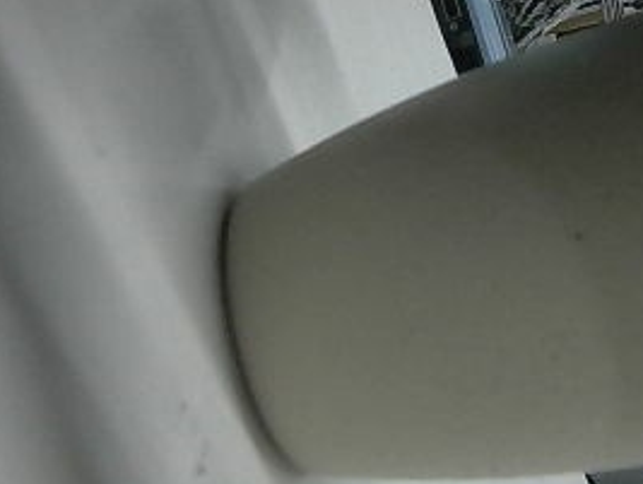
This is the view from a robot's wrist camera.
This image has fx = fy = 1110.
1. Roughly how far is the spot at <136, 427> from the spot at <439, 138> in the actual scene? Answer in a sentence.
As the crow flies, the spot at <136, 427> to the spot at <439, 138> is 6.0cm.
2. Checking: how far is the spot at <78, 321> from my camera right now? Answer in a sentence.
Along the camera's viewing axis, the spot at <78, 321> is 13.4cm out.
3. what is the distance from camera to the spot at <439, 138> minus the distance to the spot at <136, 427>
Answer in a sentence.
The difference in camera distance, the spot at <439, 138> minus the spot at <136, 427>, is 2.3cm.
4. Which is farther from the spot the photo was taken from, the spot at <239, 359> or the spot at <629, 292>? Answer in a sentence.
Of the spot at <239, 359> and the spot at <629, 292>, the camera is farther from the spot at <239, 359>.
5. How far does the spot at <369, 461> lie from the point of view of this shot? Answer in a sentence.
The range from the camera to the spot at <369, 461> is 17.8cm.
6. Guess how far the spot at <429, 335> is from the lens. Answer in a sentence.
Seen from the camera, the spot at <429, 335> lies at a depth of 16.0cm.
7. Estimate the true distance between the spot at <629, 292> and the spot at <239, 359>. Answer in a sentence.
The real-world distance between the spot at <629, 292> and the spot at <239, 359> is approximately 6.4cm.
